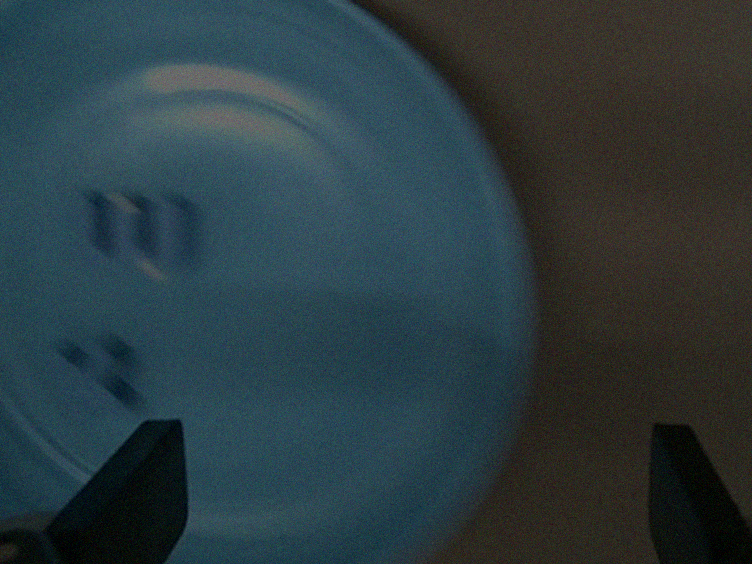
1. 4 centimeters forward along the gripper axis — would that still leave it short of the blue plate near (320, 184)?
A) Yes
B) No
A)
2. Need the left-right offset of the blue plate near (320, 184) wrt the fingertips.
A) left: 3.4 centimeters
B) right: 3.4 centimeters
A)
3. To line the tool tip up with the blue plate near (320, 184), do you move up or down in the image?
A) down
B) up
B)
